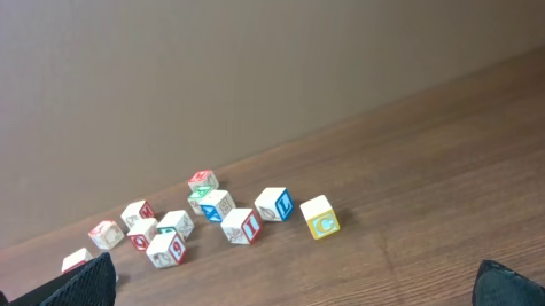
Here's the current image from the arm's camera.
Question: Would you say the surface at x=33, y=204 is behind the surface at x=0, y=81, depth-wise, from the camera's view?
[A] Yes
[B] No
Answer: A

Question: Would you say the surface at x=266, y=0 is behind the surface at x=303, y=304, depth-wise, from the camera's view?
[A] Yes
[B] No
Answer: A

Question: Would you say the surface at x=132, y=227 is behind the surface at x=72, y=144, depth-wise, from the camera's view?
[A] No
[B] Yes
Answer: A

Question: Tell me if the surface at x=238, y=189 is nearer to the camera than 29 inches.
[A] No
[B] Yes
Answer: B

